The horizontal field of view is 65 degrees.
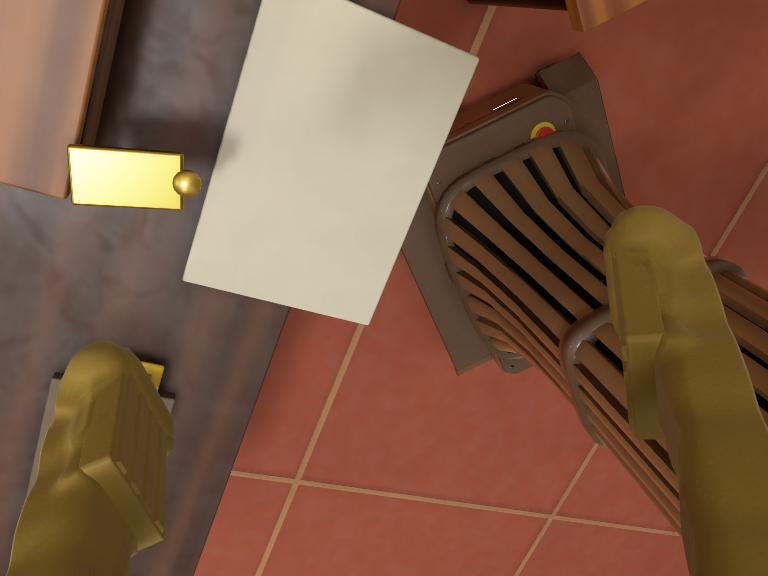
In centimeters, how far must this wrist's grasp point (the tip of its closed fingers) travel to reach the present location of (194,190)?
24.5

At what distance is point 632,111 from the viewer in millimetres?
1307

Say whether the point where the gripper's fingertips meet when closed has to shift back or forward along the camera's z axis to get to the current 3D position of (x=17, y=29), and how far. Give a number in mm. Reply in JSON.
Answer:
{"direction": "forward", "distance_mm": 170}

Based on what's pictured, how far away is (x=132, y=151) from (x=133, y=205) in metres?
0.031

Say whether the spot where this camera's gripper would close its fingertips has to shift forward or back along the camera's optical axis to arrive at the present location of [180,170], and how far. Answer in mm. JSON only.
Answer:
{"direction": "forward", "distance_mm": 210}

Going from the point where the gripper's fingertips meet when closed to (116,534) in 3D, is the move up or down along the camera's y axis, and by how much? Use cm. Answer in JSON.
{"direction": "down", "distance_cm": 3.2}

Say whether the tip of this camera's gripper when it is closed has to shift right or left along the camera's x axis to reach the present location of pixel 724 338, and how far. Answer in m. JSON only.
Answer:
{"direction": "right", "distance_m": 0.052}

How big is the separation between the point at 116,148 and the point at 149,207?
3.6cm

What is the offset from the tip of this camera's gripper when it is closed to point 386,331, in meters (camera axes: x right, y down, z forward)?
(0.008, 0.092, 1.276)

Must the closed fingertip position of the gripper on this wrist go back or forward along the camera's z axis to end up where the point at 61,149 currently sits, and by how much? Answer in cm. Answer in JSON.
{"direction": "forward", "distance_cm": 19.9}

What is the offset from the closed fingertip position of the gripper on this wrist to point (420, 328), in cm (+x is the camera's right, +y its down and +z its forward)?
(8.8, 8.6, 129.3)

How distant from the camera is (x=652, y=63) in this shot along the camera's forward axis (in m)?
1.269

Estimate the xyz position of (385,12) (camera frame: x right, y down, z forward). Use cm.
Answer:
(0.1, -18.2, 40.2)

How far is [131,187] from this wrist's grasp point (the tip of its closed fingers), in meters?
0.259

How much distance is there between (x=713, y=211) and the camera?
1.468 meters

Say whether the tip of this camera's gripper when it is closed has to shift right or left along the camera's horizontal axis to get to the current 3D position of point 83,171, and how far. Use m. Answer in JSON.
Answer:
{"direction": "left", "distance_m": 0.162}

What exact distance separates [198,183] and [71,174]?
6.7 centimetres

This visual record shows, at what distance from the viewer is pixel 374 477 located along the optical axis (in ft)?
5.251

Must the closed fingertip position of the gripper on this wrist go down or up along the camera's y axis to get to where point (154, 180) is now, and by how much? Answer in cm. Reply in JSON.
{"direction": "up", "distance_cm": 7.0}

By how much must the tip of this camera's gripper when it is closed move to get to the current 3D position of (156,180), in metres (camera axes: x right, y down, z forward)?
(-0.126, -0.070, 0.209)
